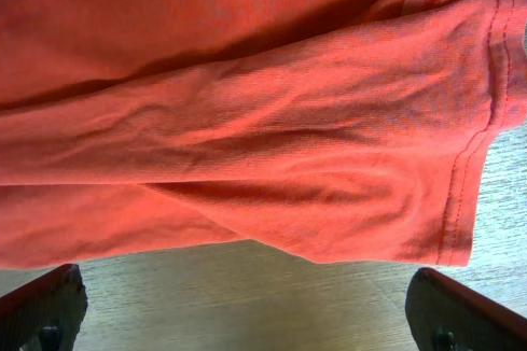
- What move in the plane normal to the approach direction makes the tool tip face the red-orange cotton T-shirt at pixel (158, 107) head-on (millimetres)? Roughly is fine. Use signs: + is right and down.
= -48, -16
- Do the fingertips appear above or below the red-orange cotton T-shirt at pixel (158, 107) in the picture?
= below
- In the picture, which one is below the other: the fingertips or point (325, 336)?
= point (325, 336)
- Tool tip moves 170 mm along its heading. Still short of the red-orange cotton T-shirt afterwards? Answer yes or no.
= no
